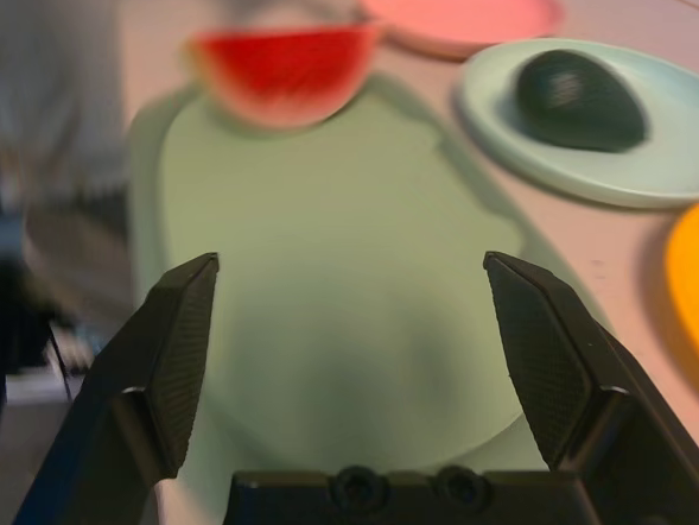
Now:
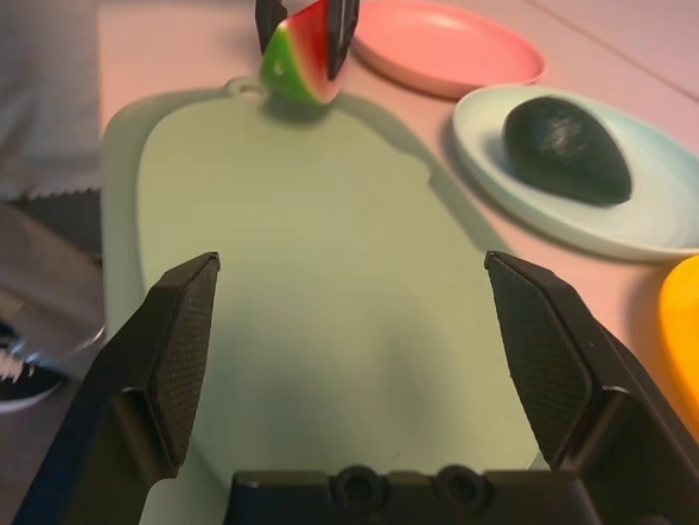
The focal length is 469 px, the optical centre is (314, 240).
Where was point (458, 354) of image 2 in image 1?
[464, 314]
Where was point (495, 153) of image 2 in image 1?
[506, 112]
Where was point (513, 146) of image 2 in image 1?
[523, 104]
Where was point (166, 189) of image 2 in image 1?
[189, 182]
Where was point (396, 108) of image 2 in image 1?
[407, 77]
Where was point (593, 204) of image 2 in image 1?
[608, 152]
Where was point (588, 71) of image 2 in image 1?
[615, 11]
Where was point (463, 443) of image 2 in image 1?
[466, 395]
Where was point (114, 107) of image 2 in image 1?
[135, 107]
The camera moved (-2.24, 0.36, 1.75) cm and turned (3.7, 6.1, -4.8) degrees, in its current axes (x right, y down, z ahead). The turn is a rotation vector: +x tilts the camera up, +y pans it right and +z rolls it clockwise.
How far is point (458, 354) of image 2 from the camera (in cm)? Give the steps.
Same point in image 1: (464, 314)
Lens distortion: small
Without the rotation = (464, 314) rotated by (-3.7, -6.1, 4.8) degrees = (404, 353)
Parallax in x = 404 - 458 = -54 px
Pixels from centre = 404 - 314 = 90 px
Depth = (focal length × move right - pixels from centre × move ahead) / parallax = (469 × (-2.24) - 90 × 1.75) / (-54) = (-1050.56 - 157.5) / (-54) = -1208.06 / (-54) = 22.4 cm
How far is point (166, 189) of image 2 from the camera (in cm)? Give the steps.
Same point in image 1: (189, 182)
Lens distortion: small
Without the rotation = (189, 182) rotated by (-3.7, -6.1, 4.8) degrees = (139, 198)
Parallax in x = 139 - 166 = -27 px
Pixels from centre = 139 - 314 = -175 px
Depth = (focal length × move right - pixels from centre × move ahead) / parallax = (469 × (-2.24) - (-175) × 1.75) / (-27) = (-1050.56 - (-306.25)) / (-27) = -744.31 / (-27) = 27.6 cm
